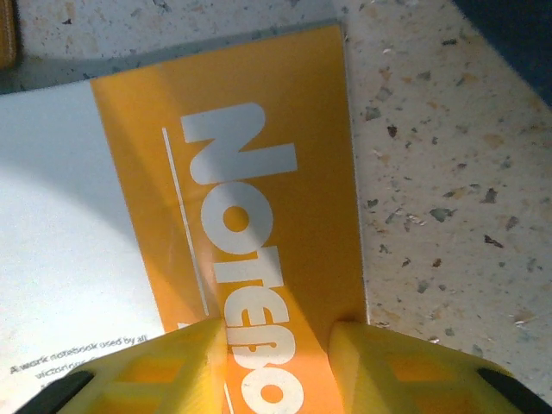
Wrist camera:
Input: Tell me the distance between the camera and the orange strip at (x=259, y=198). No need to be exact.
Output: about 8 centimetres
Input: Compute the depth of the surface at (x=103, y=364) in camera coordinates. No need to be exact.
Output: about 7 centimetres
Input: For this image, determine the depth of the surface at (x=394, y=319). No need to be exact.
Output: about 8 centimetres
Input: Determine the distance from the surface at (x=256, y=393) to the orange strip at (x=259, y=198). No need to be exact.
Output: about 6 centimetres
